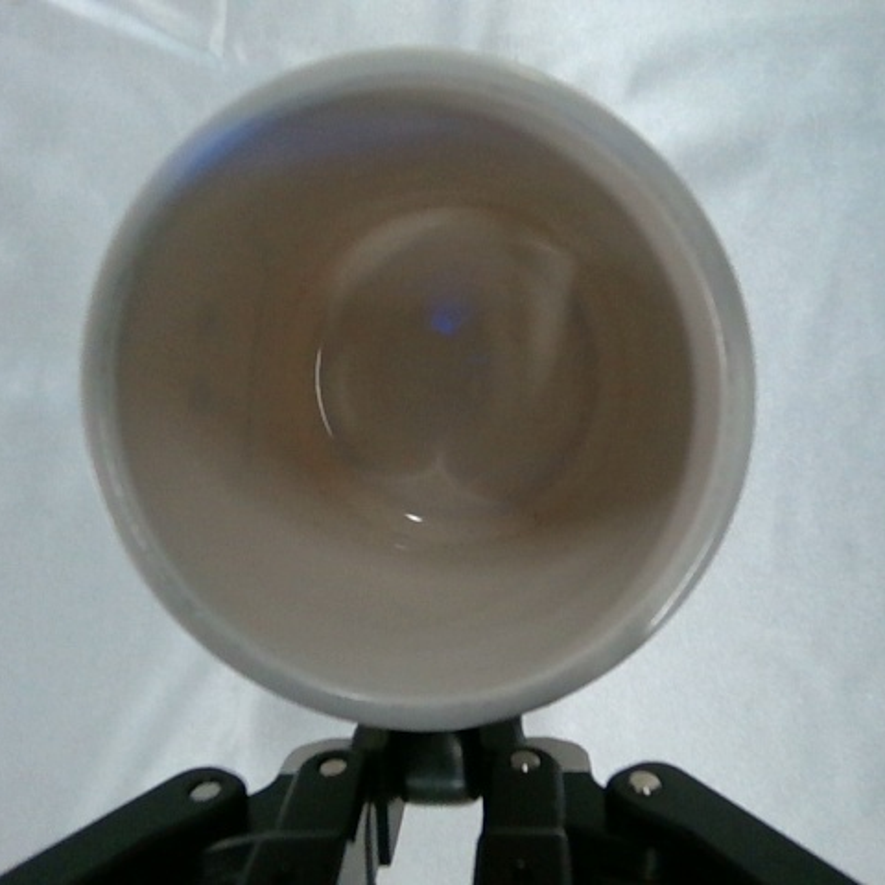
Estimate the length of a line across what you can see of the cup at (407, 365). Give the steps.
Actual size: about 10.5 cm
Edge pixels: (268, 87), (570, 691)
Apparent size = sqrt((570 - 268)^2 + (691 - 87)^2) = 675 px
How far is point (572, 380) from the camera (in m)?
0.179
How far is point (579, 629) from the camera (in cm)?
11.6
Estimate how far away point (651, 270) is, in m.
0.163
